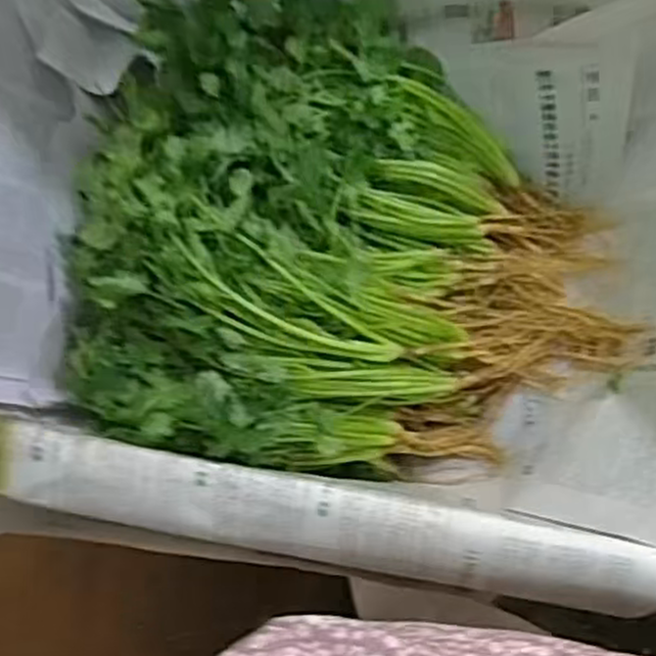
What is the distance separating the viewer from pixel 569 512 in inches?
18.69

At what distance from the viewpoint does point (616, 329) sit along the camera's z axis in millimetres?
536

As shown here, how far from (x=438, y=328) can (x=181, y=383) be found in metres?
0.180

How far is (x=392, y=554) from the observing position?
0.445m

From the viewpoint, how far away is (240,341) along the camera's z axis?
519 millimetres

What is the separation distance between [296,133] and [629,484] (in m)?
0.328

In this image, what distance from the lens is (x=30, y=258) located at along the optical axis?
0.605m

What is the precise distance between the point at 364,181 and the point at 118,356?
20.9 centimetres

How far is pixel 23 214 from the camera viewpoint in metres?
0.598

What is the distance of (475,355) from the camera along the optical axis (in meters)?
0.562

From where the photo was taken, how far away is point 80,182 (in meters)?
0.565

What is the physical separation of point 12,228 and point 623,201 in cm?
44.0

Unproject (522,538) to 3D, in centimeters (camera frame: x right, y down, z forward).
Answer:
(11.5, 12.5, 43.0)

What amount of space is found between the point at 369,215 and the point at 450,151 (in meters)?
0.091

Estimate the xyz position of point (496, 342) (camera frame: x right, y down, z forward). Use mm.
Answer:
(128, 13, 566)

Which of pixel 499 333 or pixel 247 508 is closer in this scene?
pixel 247 508

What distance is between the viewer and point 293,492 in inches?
17.88

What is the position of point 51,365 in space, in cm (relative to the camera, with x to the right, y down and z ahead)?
(-20.0, 3.4, 60.7)

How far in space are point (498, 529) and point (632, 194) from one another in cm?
27.9
